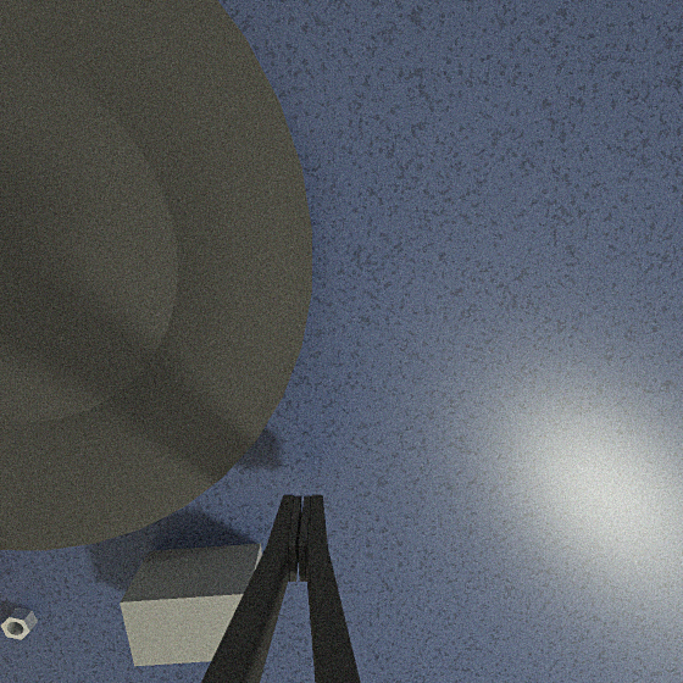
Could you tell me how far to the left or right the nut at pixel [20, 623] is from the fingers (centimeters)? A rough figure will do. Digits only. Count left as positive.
+12
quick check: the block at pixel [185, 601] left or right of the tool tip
left
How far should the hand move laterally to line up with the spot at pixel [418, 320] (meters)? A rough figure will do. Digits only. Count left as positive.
-0.04
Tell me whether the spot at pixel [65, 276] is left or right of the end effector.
left
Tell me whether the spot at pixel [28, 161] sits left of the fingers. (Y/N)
Y
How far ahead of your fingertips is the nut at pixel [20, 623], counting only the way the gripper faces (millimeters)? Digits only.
17
